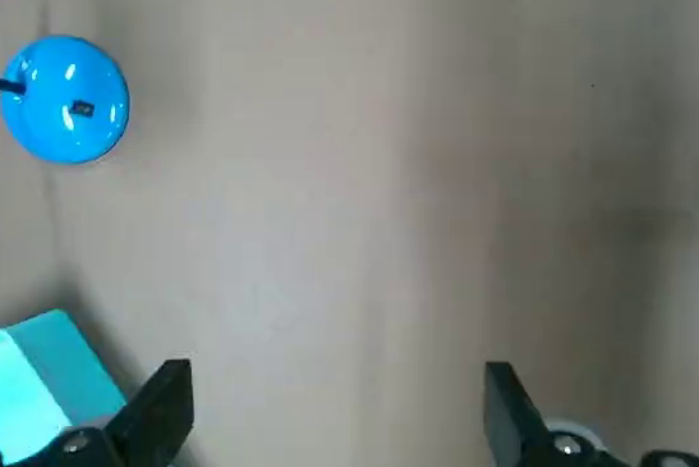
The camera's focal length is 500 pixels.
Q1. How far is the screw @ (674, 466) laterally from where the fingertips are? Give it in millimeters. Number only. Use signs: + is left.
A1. -65

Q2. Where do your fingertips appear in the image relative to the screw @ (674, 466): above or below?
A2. above

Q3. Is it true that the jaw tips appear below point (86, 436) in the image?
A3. no

